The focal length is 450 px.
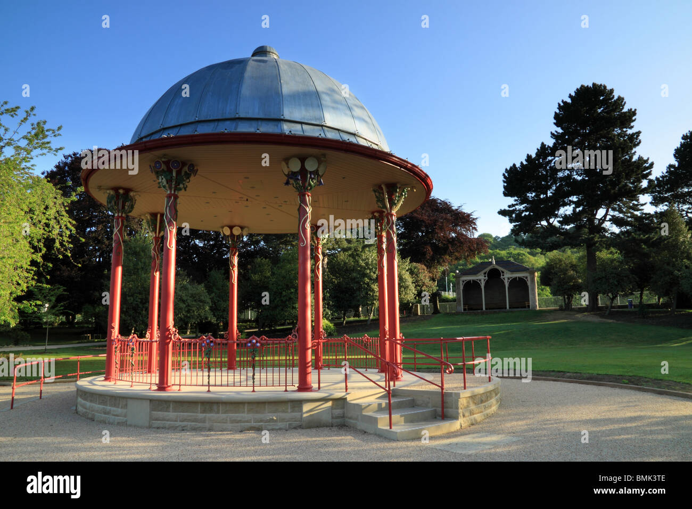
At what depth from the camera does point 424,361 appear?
23281 mm

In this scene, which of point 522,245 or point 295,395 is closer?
point 295,395

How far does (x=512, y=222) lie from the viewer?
47250 mm

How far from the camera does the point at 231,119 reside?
34.8 feet

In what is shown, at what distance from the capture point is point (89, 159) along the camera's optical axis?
11.1 m

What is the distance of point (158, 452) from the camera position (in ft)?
24.2

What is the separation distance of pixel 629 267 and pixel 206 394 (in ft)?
150

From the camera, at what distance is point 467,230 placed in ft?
163

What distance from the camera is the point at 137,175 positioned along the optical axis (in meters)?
11.8

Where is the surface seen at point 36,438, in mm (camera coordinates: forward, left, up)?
(8500, 5851, -3493)

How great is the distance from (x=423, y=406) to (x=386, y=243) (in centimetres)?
471

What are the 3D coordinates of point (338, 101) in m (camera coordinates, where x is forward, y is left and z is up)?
(11.87, 0.19, 4.03)

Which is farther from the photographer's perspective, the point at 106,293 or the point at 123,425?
the point at 106,293

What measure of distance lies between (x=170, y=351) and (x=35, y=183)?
14.1 metres

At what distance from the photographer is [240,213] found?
1620cm

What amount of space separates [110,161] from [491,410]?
10740mm

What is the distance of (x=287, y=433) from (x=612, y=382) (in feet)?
36.3

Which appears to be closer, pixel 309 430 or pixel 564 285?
pixel 309 430

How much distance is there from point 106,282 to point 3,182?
21.8 meters

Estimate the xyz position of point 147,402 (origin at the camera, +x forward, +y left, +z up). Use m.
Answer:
(9.35, 4.14, -3.09)

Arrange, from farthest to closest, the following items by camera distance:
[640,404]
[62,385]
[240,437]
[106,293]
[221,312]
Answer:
[221,312]
[106,293]
[62,385]
[640,404]
[240,437]

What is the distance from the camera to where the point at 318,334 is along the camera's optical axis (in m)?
15.3

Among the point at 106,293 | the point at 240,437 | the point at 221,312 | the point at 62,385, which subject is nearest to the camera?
the point at 240,437
